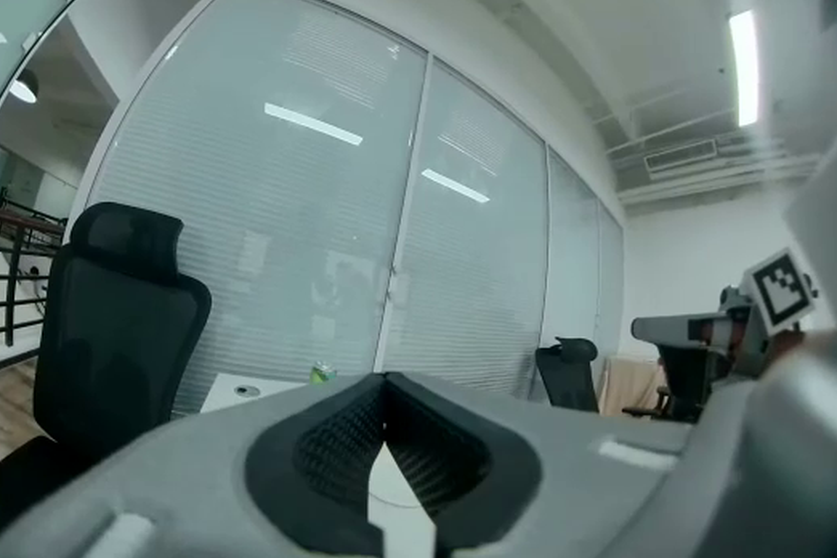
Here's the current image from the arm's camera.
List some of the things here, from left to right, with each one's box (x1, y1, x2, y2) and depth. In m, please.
1. green object: [309, 361, 337, 385]; 0.552 m
2. black mesh office chair: [536, 338, 598, 412]; 1.170 m

